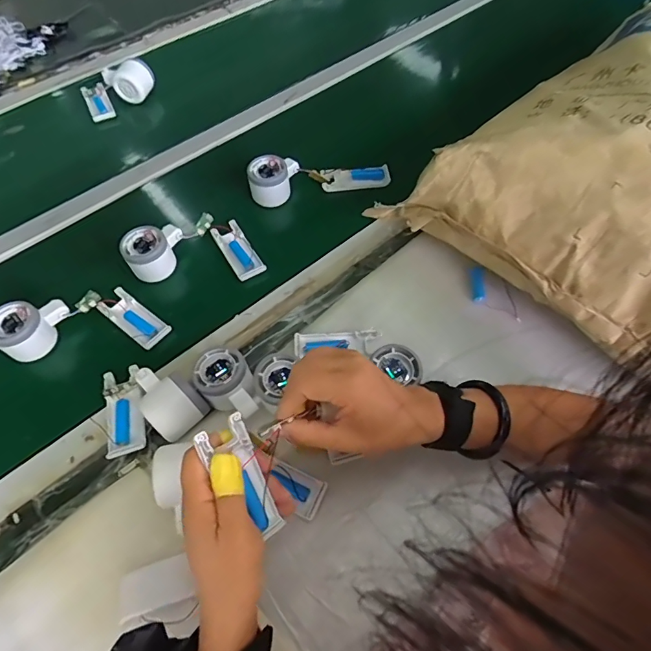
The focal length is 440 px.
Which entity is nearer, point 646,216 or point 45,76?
point 646,216

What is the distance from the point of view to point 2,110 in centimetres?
79.0

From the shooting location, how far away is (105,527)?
1.413 feet

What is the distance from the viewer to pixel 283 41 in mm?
1047

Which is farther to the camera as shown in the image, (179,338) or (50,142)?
(50,142)

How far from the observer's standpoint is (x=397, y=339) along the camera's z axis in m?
0.57

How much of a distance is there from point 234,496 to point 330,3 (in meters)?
1.17

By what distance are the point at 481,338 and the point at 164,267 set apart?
0.43m

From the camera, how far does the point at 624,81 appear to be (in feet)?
1.56

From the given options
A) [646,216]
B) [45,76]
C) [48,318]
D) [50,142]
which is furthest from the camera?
[45,76]

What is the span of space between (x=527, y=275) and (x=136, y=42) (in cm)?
90.7

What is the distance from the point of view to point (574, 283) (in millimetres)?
439

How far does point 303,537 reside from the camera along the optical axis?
0.43 meters

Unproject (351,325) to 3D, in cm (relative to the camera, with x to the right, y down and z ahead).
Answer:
(3.3, 0.0, 56.2)

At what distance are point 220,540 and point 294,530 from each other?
0.499ft

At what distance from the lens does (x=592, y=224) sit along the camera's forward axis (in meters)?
0.41

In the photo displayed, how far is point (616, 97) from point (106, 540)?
68.6 cm

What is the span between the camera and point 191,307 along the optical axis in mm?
586

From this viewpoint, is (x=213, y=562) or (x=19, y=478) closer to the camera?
(x=213, y=562)

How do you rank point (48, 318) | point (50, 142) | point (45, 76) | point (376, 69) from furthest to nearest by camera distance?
point (376, 69), point (45, 76), point (50, 142), point (48, 318)

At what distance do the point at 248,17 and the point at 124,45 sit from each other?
0.877 feet

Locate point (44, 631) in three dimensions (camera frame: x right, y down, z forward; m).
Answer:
(-0.247, 0.269, 0.387)

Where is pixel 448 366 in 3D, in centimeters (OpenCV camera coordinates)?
(15.6, 5.2, 55.9)
